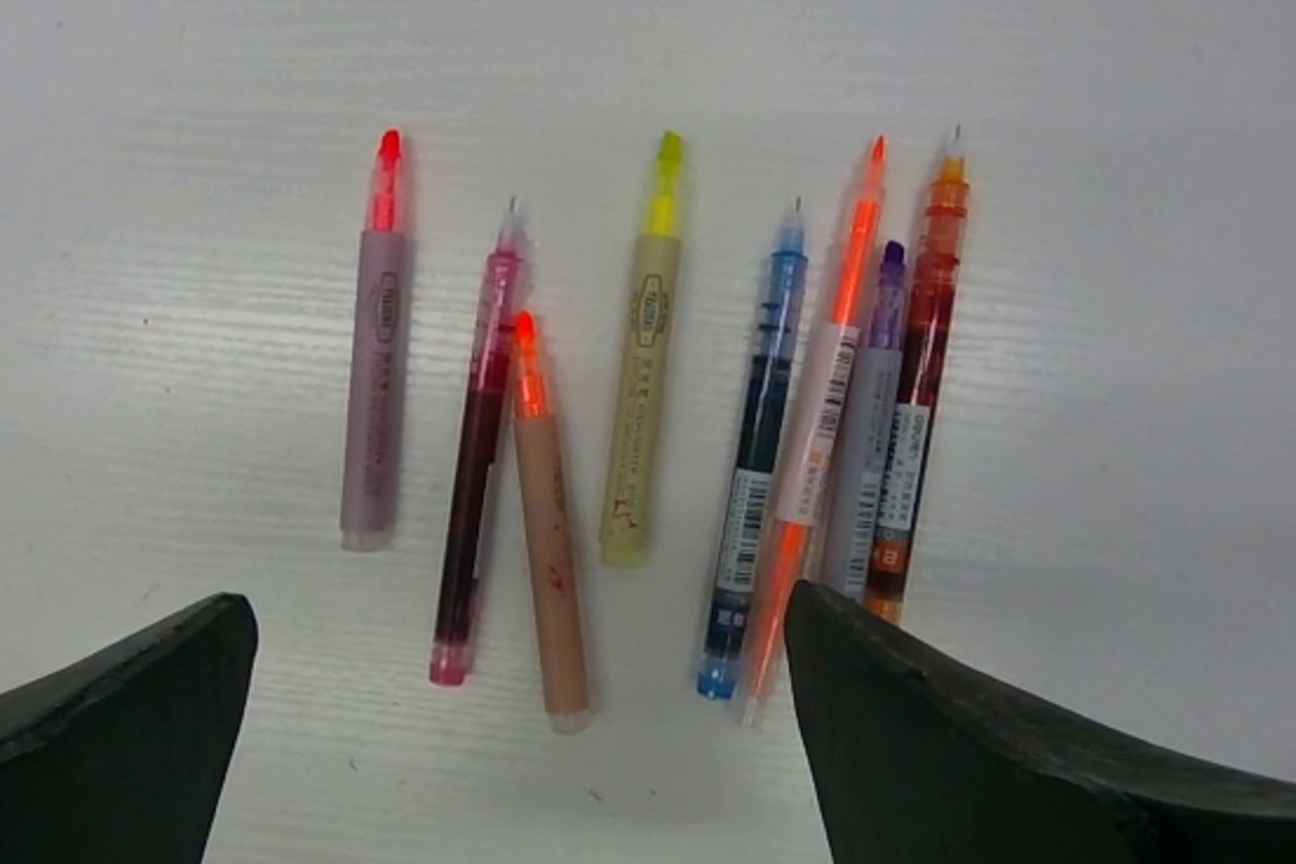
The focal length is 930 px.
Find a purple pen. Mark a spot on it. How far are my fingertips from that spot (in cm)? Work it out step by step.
Where the fingertips would meet: pixel (516, 610), depth ≈ 14.9 cm
Purple pen: pixel (374, 400), depth ≈ 23.3 cm
Ahead = object depth - fingertip depth = 23.3 - 14.9 = 8.4 cm
Right of the fingertips ≈ -3.9 cm
Down from the fingertips ≈ -4.2 cm
Total distance = sqrt(ahead^2 + right^2 + down^2) = sqrt(8.4^2 + (-3.9)^2 + (-4.2)^2) = 10.2 cm
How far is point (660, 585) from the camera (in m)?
0.235
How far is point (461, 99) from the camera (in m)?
0.229
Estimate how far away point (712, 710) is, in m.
0.237
